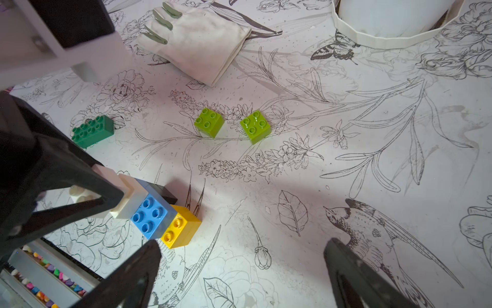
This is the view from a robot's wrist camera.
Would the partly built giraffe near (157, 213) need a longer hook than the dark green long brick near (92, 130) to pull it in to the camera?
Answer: no
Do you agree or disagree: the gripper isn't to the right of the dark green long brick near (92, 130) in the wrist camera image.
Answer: disagree
